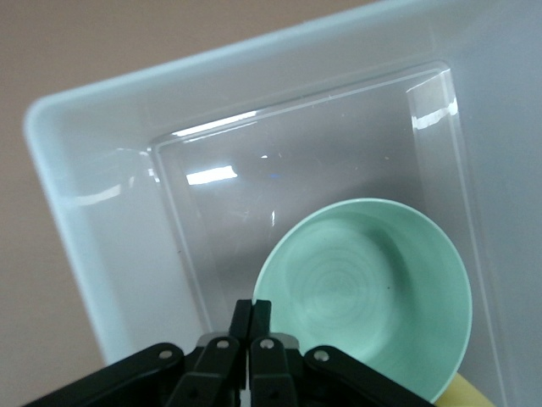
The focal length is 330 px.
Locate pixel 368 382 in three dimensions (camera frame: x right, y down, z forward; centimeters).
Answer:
(2.8, 5.2, 9.6)

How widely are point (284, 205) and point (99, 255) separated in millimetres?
127

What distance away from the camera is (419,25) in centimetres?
15.2

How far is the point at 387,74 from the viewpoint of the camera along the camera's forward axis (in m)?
0.23

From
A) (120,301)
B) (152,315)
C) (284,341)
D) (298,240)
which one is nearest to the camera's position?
(284,341)

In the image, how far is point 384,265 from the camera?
21.4 cm

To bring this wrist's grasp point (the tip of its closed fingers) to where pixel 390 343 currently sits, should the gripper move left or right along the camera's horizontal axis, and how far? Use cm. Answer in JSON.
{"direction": "right", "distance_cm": 8.4}

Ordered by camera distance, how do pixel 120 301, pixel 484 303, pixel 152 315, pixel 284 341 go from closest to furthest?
1. pixel 284 341
2. pixel 120 301
3. pixel 152 315
4. pixel 484 303

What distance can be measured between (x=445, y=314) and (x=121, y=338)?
0.17 metres

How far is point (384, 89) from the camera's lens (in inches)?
8.99

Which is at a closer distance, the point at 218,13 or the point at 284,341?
the point at 284,341

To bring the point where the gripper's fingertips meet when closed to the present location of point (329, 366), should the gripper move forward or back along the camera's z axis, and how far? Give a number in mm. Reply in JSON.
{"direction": "back", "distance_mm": 60}

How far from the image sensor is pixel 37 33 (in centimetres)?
22.8

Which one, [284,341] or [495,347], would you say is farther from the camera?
[495,347]

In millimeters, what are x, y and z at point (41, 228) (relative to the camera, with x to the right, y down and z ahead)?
(-176, 16, 246)

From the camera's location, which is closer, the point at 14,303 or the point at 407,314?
the point at 407,314

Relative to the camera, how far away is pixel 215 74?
5.77 inches

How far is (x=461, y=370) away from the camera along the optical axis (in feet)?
0.83

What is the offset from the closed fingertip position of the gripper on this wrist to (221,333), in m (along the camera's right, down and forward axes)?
(-0.010, -0.012, -0.034)

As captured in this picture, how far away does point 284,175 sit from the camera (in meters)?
0.24

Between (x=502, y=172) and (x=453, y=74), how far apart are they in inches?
3.05

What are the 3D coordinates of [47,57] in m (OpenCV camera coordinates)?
(-0.160, -0.106, 0.230)

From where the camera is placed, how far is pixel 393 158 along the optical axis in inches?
9.24

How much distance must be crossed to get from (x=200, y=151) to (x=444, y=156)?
0.17 m

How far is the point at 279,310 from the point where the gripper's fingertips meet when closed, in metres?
0.04

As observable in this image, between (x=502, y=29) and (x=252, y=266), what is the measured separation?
0.686ft
